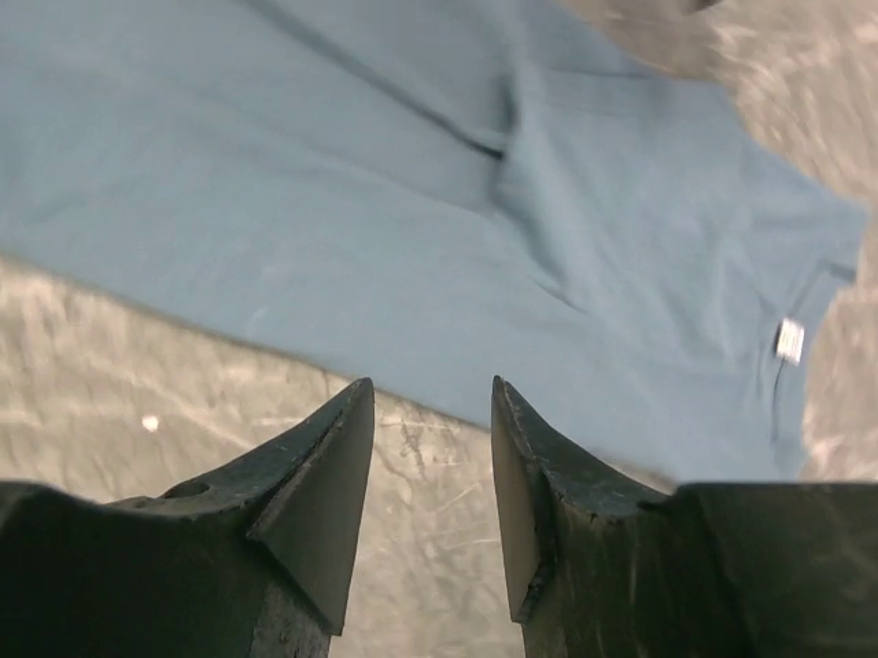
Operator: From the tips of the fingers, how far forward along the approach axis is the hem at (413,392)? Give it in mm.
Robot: Approx. 91 mm.
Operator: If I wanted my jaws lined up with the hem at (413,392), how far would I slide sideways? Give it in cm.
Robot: Looks like 1.7 cm left.
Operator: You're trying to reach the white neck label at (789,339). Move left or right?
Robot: Right, judging by the image.
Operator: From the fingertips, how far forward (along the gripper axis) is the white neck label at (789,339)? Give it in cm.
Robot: 17.3 cm from the fingertips.
